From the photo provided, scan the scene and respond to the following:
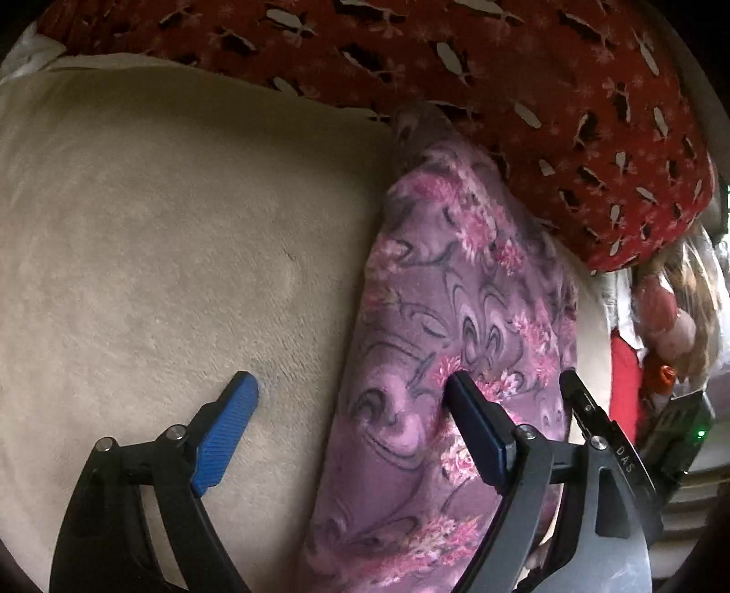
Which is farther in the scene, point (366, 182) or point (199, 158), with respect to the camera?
point (366, 182)

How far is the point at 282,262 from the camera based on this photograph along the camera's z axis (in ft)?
0.430

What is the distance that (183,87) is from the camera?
125 millimetres

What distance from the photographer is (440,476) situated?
9.4 centimetres

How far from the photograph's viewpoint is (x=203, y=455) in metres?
0.063

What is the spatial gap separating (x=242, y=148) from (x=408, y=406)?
0.155 meters

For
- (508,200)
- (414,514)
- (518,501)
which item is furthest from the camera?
(508,200)

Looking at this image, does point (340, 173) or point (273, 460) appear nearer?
point (273, 460)

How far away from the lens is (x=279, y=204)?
13.7cm

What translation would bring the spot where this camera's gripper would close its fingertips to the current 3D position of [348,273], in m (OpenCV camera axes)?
(-0.003, -0.048, 0.013)

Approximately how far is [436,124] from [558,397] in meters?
0.196

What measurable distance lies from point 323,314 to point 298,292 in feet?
0.053

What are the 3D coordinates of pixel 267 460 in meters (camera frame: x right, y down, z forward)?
(-0.040, 0.073, 0.109)

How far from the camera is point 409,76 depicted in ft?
0.618

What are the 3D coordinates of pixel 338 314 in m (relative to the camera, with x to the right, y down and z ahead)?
(-0.008, 0.007, 0.137)

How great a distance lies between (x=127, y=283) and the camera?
98mm

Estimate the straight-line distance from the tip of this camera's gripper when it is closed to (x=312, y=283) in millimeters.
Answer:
47

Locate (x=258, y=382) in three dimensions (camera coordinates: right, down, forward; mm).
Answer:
(-43, 36, 115)

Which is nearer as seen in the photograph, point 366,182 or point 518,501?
point 518,501

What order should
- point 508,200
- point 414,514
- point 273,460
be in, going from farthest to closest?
1. point 508,200
2. point 273,460
3. point 414,514

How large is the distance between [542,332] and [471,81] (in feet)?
0.705

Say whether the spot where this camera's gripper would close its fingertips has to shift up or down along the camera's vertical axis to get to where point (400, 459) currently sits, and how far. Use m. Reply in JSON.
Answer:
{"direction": "down", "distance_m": 0.022}

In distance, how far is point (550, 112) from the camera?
170 millimetres

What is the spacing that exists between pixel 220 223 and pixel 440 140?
12.2cm

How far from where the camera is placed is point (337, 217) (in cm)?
14.9

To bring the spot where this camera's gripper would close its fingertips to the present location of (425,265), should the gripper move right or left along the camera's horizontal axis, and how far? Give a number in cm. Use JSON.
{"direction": "right", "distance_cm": 2.8}

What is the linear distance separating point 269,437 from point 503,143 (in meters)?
0.315
